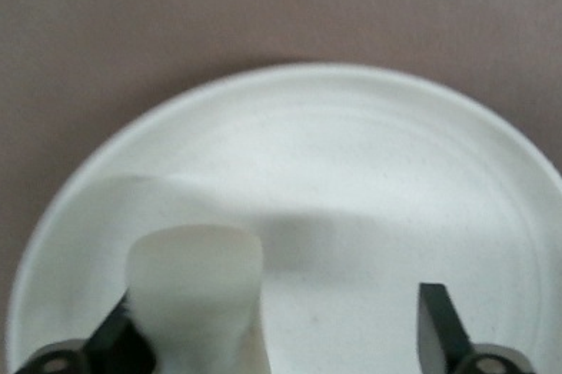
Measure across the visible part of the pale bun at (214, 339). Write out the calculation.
Real size ≈ 3.0 cm
Opposite edges: (150, 345), (264, 336)
Apparent size = sqrt((264 - 150)^2 + (345 - 336)^2) = 114 px
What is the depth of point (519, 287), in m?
0.203
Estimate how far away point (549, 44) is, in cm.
19.1
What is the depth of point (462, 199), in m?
0.194
